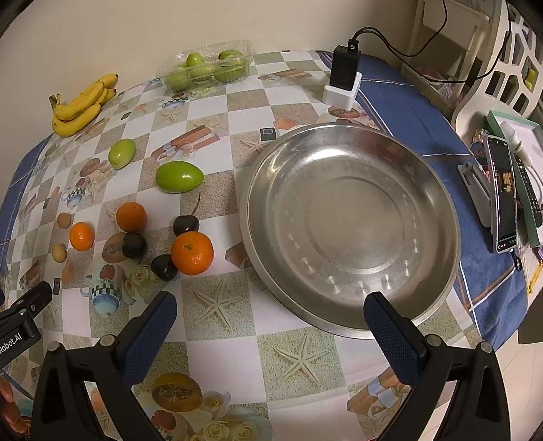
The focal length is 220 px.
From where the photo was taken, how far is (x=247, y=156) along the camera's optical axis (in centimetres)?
26.7

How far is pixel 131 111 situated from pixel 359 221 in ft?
1.514

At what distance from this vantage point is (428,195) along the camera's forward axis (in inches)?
8.48

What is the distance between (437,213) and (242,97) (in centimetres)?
33.6

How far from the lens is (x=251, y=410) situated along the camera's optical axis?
0.437 ft

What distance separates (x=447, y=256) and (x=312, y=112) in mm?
270

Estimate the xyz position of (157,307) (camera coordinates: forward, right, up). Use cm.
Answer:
(8.4, -5.1, -3.9)

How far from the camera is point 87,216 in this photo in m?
0.241

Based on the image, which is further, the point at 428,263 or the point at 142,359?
the point at 428,263

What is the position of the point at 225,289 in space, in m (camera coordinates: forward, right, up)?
(0.194, -0.043, -0.064)

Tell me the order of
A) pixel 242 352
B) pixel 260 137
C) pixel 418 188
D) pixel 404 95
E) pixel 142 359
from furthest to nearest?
pixel 404 95
pixel 260 137
pixel 418 188
pixel 242 352
pixel 142 359

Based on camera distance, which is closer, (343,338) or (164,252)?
(343,338)

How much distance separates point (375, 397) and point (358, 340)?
61mm

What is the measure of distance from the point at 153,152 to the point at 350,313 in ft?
1.064

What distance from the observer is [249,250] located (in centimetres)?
17.7

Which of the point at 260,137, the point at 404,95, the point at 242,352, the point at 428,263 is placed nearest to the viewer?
the point at 242,352

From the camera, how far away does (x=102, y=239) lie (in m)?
0.223

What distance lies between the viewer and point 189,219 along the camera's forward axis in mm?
210

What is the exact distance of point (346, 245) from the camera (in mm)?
210

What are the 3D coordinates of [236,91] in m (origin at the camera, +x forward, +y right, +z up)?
(0.341, -0.061, 0.229)

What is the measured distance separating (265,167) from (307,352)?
0.590ft

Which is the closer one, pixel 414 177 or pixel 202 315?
pixel 202 315

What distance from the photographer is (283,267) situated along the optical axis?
0.644ft
